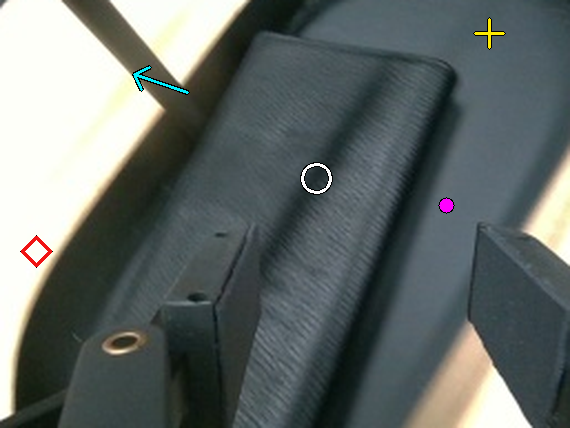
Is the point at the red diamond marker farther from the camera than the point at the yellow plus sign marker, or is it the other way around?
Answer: the point at the red diamond marker
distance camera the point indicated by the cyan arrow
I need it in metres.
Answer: 0.186 metres
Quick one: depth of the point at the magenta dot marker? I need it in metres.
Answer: 0.190 metres
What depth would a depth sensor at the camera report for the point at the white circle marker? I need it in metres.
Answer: 0.190 metres
